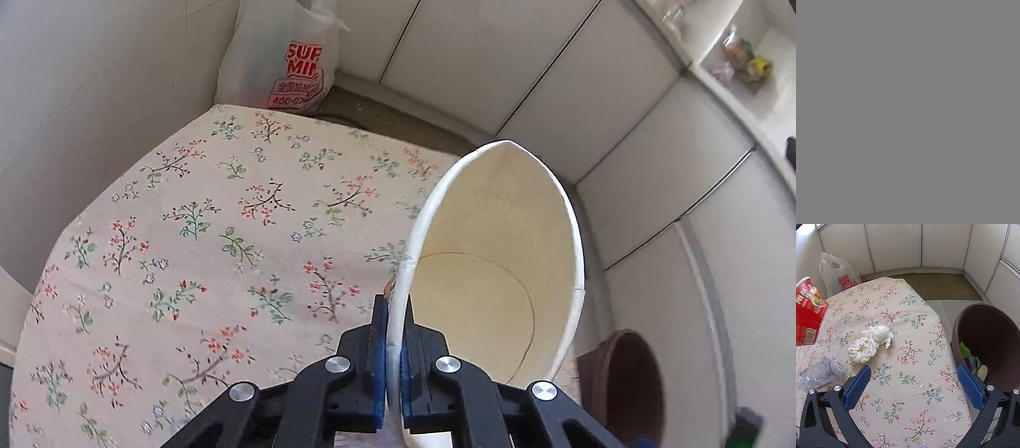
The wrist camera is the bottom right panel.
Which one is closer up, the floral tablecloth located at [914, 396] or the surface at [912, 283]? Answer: floral tablecloth located at [914, 396]
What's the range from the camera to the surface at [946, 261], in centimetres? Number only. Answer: 72.9
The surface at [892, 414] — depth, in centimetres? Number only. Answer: 16.5
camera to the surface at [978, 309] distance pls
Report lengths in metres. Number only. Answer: 0.253
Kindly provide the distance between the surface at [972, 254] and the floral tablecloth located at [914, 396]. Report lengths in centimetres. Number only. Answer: 101.0
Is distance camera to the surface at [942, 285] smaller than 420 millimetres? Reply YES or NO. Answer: NO
